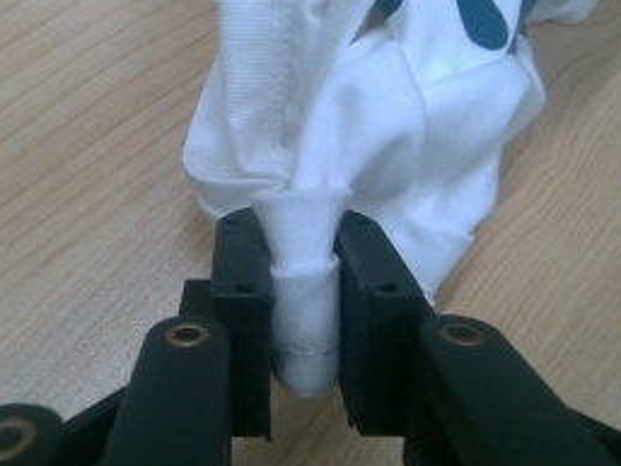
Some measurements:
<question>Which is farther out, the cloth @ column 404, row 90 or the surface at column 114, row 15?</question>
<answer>The surface at column 114, row 15.</answer>
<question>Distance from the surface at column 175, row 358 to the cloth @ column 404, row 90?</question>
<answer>2.3 inches.</answer>
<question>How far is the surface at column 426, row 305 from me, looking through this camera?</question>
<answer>3.0 inches.</answer>
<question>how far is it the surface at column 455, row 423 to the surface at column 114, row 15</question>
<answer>5.9 inches.</answer>
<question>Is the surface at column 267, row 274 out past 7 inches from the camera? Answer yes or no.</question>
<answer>No.</answer>
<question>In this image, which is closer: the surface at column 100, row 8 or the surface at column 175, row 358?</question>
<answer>The surface at column 175, row 358.</answer>
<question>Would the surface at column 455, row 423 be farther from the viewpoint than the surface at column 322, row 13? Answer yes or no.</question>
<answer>No.</answer>
